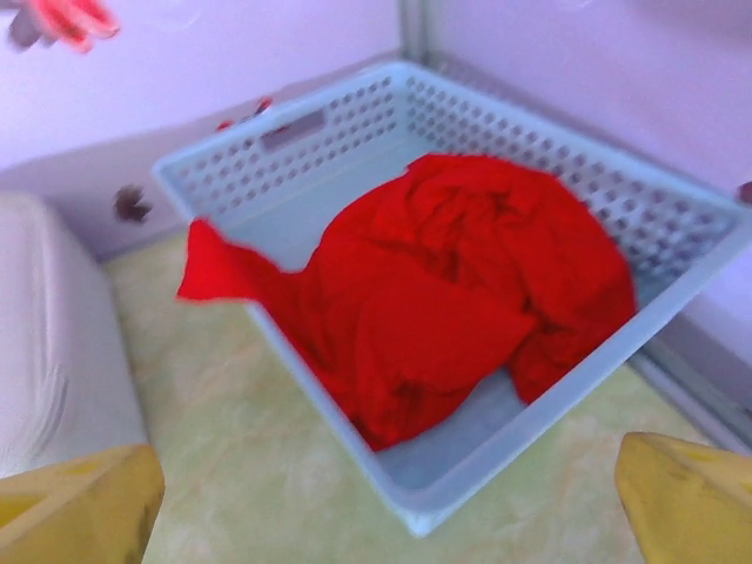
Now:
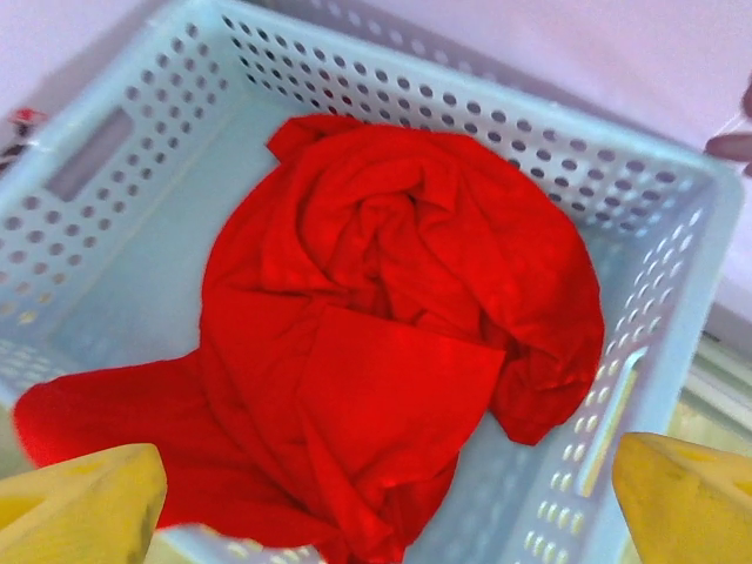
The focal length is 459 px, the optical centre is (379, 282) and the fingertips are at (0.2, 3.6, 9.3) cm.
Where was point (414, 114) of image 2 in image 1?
[518, 157]
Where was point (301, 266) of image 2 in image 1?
[400, 224]
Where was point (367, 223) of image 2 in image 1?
[458, 205]
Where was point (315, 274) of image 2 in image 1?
[408, 231]
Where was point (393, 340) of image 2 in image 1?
[448, 293]
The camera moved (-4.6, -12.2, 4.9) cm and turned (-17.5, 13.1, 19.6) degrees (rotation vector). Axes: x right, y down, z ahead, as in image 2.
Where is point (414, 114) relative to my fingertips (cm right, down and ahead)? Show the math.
Same point in image 1: (518, 157)
Lens distortion: small
Without the rotation = (518, 157) rotated by (17.5, -13.1, -19.6) degrees = (342, -32)
Parallax in y = -32 - 114 = -146 px
Pixels from centre = -32 - 282 = -314 px
Depth = (focal length × move down - pixels from centre × move ahead) / parallax = (459 × (-12.2) - (-314) × 4.9) / (-146) = (-5599.8 - (-1538.6)) / (-146) = -4061.2 / (-146) = 27.8 cm
Right of the camera = (x - centre x) × depth / focal length = (414 - 379) × 27.8 / 459 = 2.1 cm
Down from the camera = (y - centre y) × depth / focal length = (114 - 282) × 27.8 / 459 = -10.2 cm
Offset = (right, down, depth) - fingertips = (2.1, -10.2, 27.8) - (0.2, 3.6, 9.3) = (1.9, -13.8, 18.5) cm
Is that point where the fingertips would close? no
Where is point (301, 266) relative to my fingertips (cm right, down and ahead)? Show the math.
Same point in image 1: (400, 224)
Lens distortion: small
Without the rotation = (400, 224) rotated by (17.5, -13.1, -19.6) degrees = (243, 85)
Parallax in y = 85 - 266 = -181 px
Pixels from centre = 85 - 282 = -197 px
Depth = (focal length × move down - pixels from centre × move ahead) / parallax = (459 × (-12.2) - (-197) × 4.9) / (-181) = (-5599.8 - (-965.3)) / (-181) = -4634.5 / (-181) = 25.6 cm
Right of the camera = (x - centre x) × depth / focal length = (301 - 379) × 25.6 / 459 = -4.4 cm
Down from the camera = (y - centre y) × depth / focal length = (266 - 282) × 25.6 / 459 = -0.9 cm
Offset = (right, down, depth) - fingertips = (-4.4, -0.9, 25.6) - (0.2, 3.6, 9.3) = (-4.6, -4.5, 16.3) cm
Is that point where the fingertips would close? no
